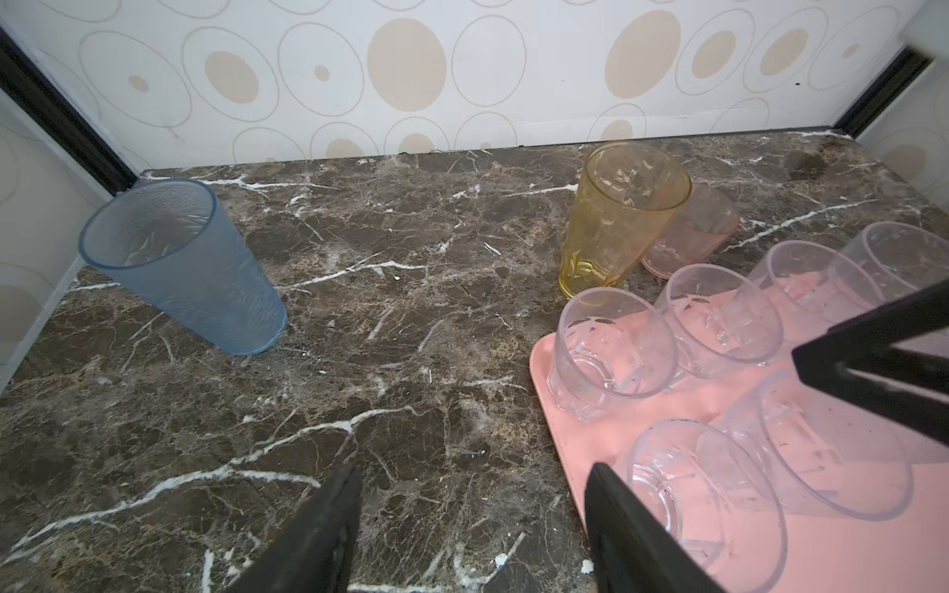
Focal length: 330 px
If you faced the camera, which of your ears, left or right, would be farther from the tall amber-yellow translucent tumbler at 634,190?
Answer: right
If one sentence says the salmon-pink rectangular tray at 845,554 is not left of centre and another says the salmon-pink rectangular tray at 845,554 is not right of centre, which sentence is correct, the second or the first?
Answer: the first
